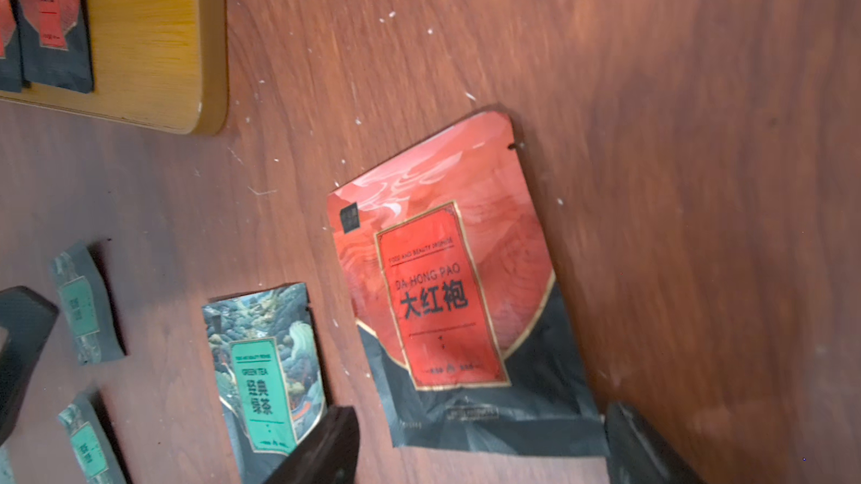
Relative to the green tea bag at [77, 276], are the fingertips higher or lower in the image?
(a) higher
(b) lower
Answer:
b
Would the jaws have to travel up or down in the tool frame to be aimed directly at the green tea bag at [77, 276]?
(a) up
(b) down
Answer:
b
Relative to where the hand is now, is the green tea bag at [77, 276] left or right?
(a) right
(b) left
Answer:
b
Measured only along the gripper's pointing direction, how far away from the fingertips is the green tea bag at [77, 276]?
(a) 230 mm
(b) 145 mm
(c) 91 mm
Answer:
b
